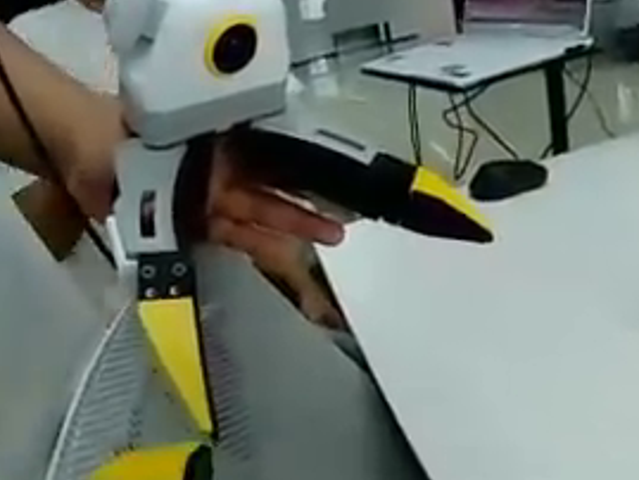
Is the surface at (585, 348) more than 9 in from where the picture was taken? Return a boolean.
True
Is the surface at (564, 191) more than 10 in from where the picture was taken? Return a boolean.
True
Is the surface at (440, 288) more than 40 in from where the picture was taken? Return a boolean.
False
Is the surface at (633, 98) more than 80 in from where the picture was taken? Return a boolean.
True
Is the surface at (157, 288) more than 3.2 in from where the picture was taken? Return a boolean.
True
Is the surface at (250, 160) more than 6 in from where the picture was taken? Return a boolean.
True
